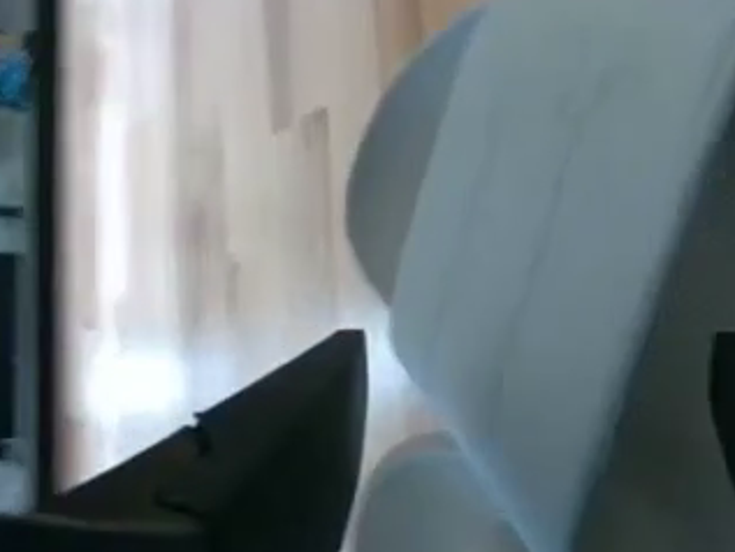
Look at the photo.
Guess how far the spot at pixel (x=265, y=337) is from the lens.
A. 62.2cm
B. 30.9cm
B. 30.9cm
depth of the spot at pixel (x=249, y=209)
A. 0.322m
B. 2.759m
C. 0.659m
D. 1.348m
A. 0.322m
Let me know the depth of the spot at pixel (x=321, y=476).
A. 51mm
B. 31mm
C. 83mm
C. 83mm
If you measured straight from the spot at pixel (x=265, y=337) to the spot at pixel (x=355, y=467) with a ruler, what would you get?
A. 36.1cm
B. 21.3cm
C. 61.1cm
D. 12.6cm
B. 21.3cm
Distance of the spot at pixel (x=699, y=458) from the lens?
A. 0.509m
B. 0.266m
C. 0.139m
C. 0.139m
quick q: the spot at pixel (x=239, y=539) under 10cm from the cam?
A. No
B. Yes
B. Yes
